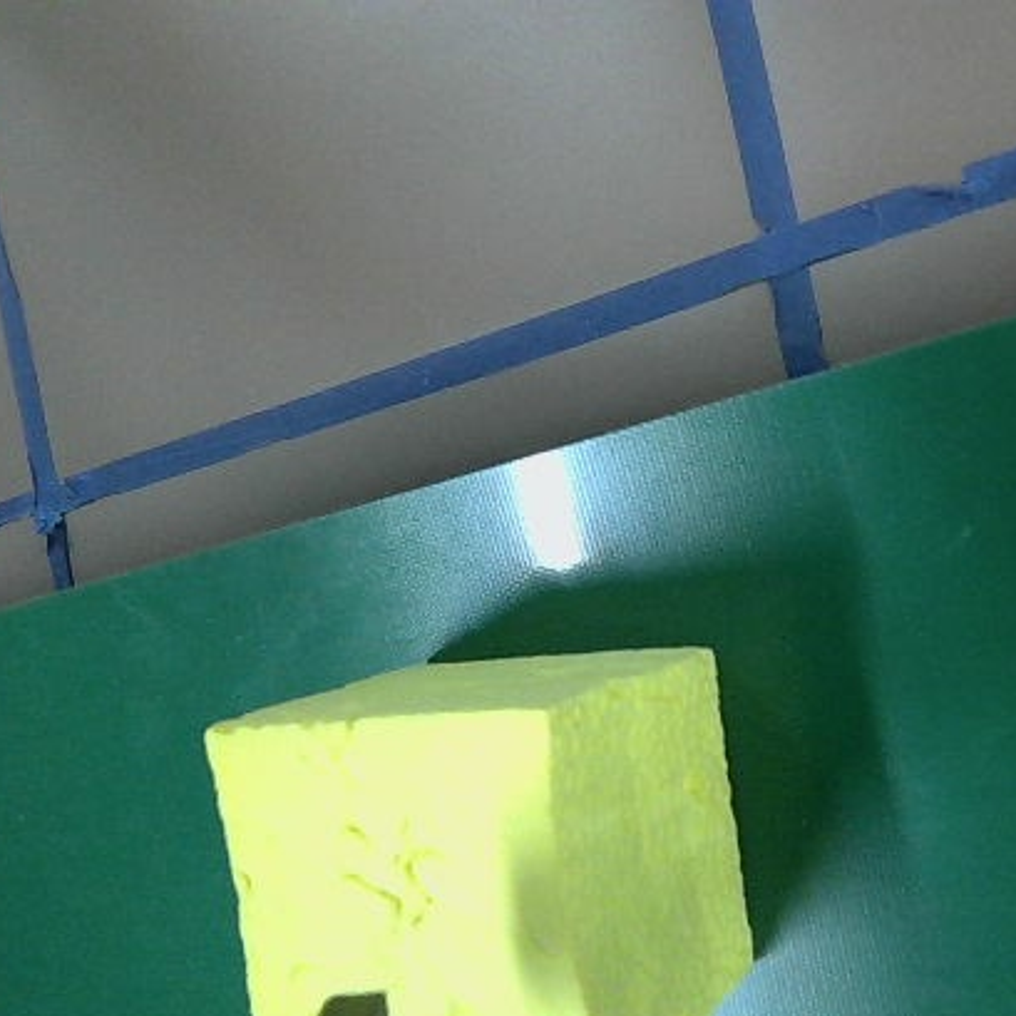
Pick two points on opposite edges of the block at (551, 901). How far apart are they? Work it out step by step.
True size ≈ 8.3 cm
Opposite edges: (244, 942), (741, 876)
Size in pixels = √((741 - 244)² + (942 - 876)²) = 501 px
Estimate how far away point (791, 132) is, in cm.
26.0
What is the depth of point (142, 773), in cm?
26.1
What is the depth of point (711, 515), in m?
0.20
